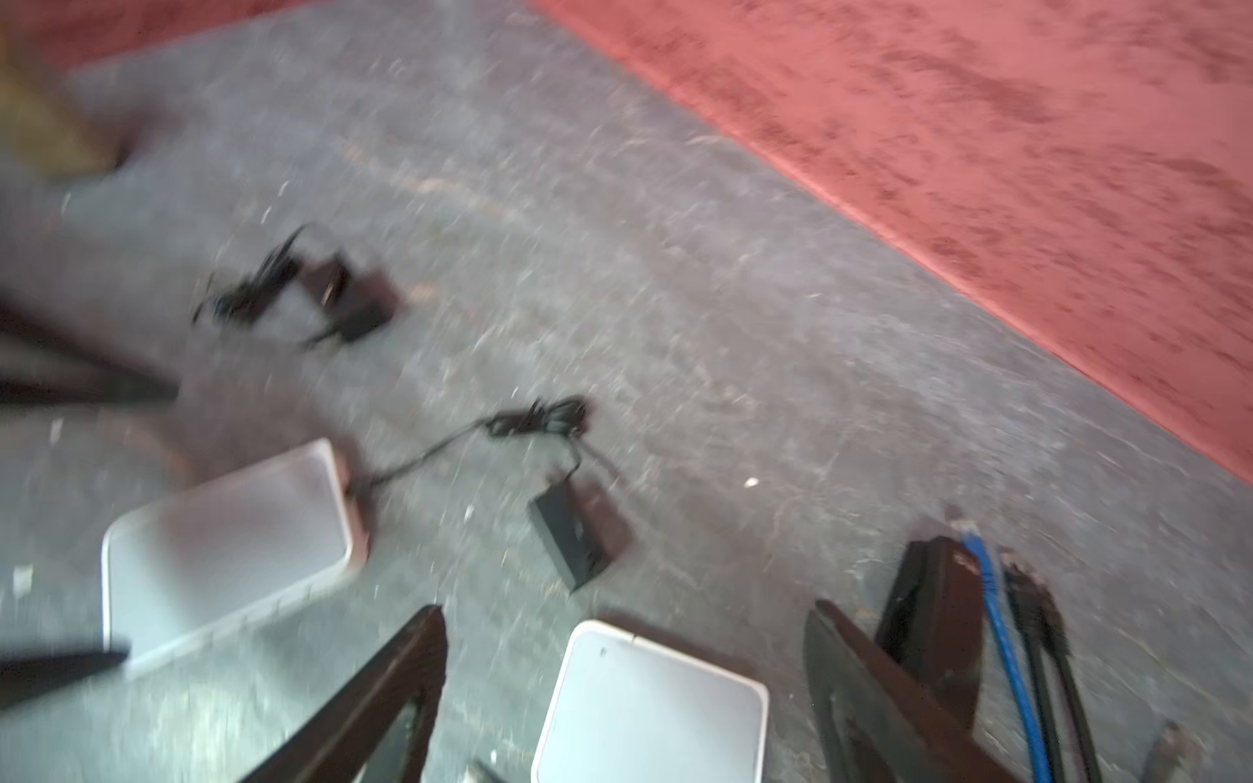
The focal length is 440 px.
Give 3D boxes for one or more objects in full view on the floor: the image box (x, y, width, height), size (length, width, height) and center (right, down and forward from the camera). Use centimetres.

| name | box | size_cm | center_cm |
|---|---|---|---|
| black power adapter | [193, 224, 209, 124] | [11.8, 7.4, 3.0] | [-21.5, -6.5, 29.8] |

